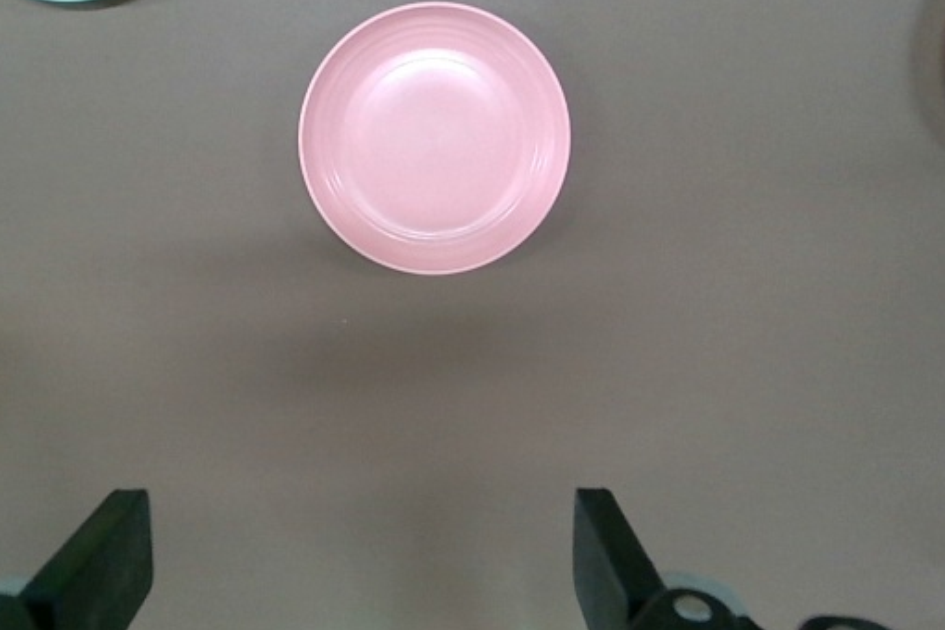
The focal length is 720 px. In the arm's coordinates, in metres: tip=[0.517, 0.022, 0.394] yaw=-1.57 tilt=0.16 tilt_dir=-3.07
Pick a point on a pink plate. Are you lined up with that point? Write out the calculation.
Pink plate: pixel (434, 136)
Where the gripper would land: (389, 187)
Gap right in the picture ≈ 0.035 m
Gap up in the picture ≈ 0.038 m
Picture right, in the arm's axes = (cos(yaw), sin(yaw)) = (cos(-1.57), sin(-1.57)) = (0.001, -1.000)
Picture up, in the arm's axes = (-sin(yaw), cos(yaw)) = (1.000, 0.001)
Move = gap right × picture right + gap up × picture up = 0.035 × (0.001, -1.000) + 0.038 × (1.000, 0.001) = (0.038, -0.035) m
Target = tip + move = (0.517, 0.022) + (0.038, -0.035) = (0.555, -0.013) m
Distance to move = √(0.038² + (-0.035)²) = 0.052 m
Lined up (within 0.02 m)? 0.052 ≥ 0.02, so no
